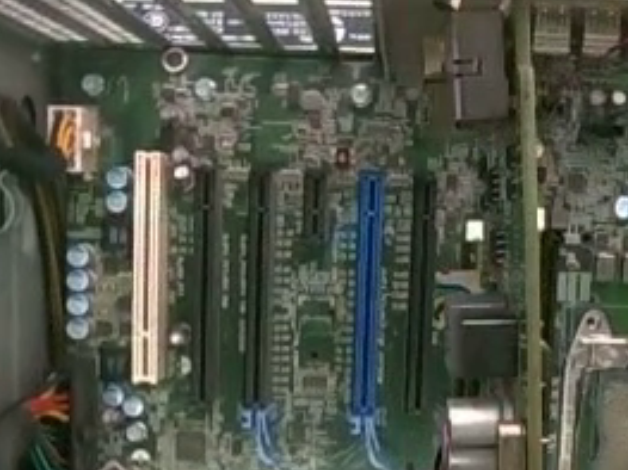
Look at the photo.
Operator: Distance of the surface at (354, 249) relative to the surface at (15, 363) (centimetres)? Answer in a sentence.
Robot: The direct distance between the surface at (15, 363) and the surface at (354, 249) works out to 12.9 cm.
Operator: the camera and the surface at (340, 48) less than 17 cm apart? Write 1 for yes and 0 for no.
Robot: 0
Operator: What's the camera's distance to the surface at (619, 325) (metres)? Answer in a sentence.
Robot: In this image, the depth of the surface at (619, 325) is roughly 0.352 m.
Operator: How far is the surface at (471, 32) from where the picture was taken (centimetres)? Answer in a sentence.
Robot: The distance between the lens and the surface at (471, 32) is 12.2 cm.
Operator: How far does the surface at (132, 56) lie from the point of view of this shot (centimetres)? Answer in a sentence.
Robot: From the lens, the surface at (132, 56) is about 36.6 cm away.
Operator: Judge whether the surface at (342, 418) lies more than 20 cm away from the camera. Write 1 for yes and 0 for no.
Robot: 1
